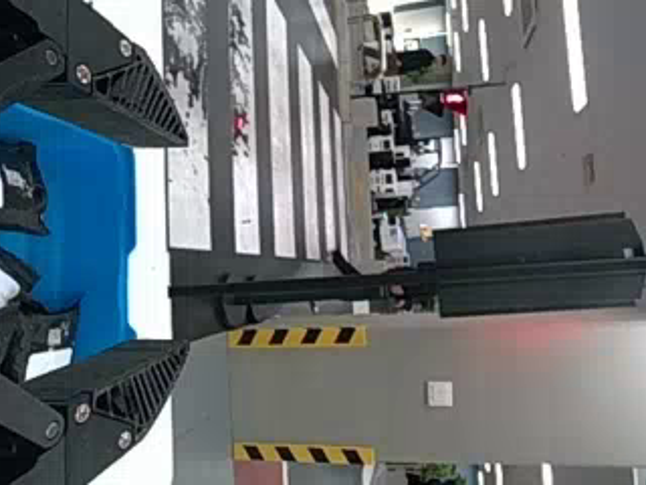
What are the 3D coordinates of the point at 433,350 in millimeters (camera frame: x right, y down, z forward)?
(578, 567, 2280)

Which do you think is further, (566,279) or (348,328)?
(348,328)

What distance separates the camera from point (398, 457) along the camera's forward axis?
89.42 inches

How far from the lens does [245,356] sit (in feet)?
8.27

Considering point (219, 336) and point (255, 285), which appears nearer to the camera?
point (255, 285)

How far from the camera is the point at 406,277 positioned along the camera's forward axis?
159.6cm

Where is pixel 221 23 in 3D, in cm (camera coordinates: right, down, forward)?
(-63.6, -137.3, 274.6)

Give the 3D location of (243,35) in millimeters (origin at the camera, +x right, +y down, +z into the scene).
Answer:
(-564, -1473, 3117)

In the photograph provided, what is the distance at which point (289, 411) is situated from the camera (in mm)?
2427

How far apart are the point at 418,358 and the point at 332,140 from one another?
421.9cm

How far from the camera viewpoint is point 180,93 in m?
2.23

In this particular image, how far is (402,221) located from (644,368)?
238.08 inches

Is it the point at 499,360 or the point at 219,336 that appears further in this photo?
the point at 219,336

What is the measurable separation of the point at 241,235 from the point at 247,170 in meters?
0.48

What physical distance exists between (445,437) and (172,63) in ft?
7.63

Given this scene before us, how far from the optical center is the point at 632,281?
144.1 centimetres

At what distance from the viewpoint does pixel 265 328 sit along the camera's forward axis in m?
2.57

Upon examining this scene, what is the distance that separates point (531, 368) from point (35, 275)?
7.453ft

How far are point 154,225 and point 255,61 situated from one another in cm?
303.0

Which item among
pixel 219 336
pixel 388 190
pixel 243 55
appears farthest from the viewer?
pixel 388 190

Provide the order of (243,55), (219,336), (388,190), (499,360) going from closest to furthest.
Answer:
(499,360), (219,336), (243,55), (388,190)

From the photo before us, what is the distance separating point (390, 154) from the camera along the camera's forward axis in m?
7.96

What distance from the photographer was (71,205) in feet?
1.49
